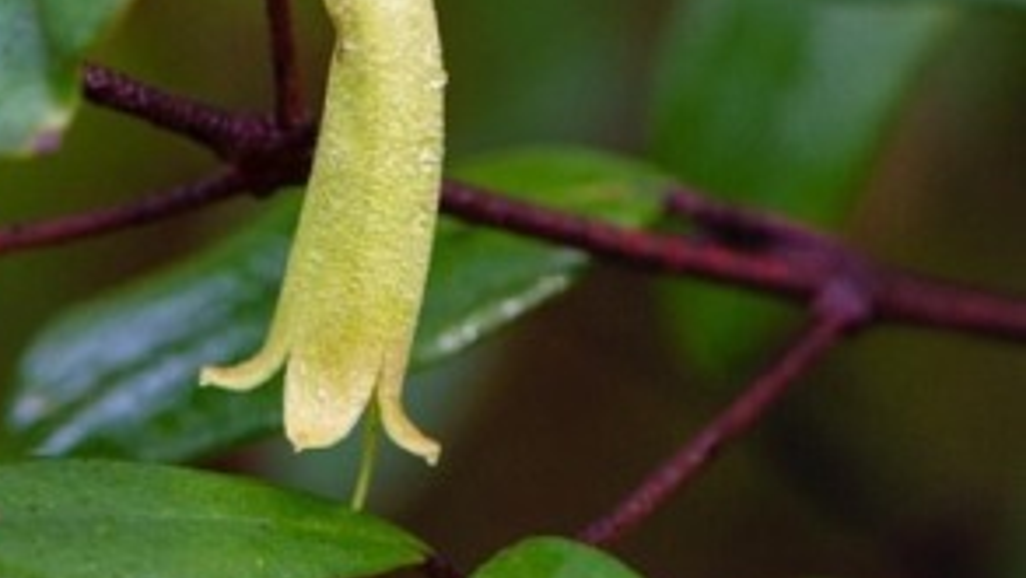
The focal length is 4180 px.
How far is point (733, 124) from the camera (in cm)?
22.5
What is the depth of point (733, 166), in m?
0.226
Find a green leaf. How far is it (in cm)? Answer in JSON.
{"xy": [78, 537], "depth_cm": 15.7}
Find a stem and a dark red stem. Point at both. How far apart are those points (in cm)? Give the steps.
Stem: pixel (8, 236), depth ≈ 17.5 cm
Dark red stem: pixel (726, 425), depth ≈ 17.5 cm
Difference in the image plane ≈ 3.1 cm
Depth difference = 17.5 - 17.5 = 0.0 cm
Total distance = sqrt(difference in the image plane^2 + depth difference^2) = sqrt(3.1^2 + 0.0^2) = 3.1 cm
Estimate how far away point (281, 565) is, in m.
0.159
